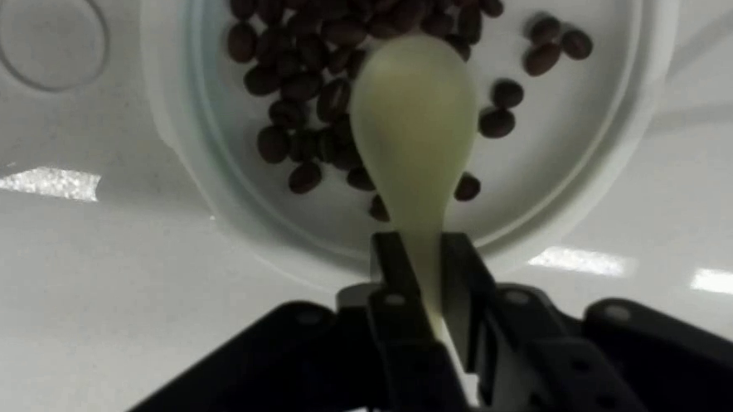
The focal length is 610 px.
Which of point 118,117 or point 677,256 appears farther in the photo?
point 677,256

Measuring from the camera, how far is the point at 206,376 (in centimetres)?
10.1

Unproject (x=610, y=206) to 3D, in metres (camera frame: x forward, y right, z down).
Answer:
(0.213, 0.082, 0.000)

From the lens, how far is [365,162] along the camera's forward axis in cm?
17.9

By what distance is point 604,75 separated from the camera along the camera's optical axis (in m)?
0.198

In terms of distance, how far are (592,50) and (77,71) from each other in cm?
15.1

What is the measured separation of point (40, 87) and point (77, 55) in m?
0.013

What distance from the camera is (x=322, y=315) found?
0.121m

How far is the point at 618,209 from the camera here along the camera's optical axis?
0.704 ft

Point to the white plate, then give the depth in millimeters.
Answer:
[549,176], 206 millimeters

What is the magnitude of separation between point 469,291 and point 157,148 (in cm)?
9.2

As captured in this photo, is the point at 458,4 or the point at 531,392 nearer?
the point at 531,392

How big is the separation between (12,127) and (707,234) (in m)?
0.229

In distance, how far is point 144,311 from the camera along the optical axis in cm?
17.9

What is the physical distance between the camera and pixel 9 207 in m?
0.159

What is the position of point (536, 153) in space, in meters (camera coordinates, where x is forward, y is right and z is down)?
(0.202, 0.054, -0.017)

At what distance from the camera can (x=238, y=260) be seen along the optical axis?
18.2cm
